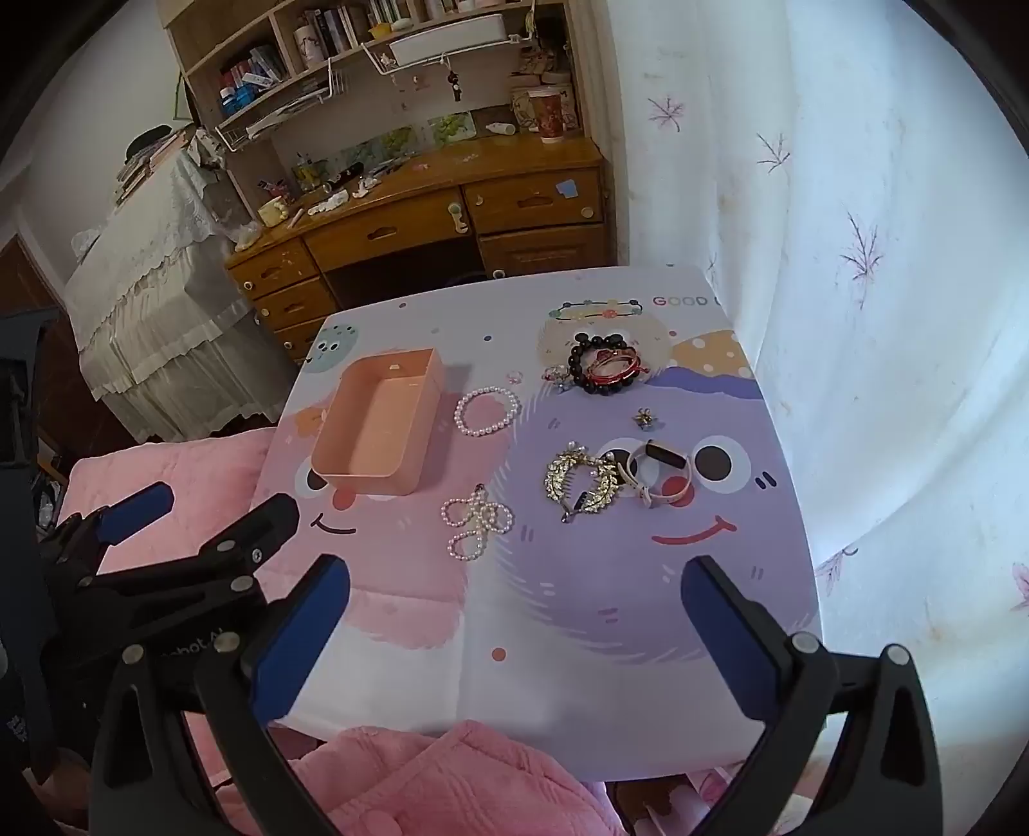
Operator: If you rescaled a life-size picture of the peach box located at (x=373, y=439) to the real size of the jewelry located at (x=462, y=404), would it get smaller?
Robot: Yes.
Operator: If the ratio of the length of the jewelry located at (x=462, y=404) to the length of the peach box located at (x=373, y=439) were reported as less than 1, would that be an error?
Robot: No.
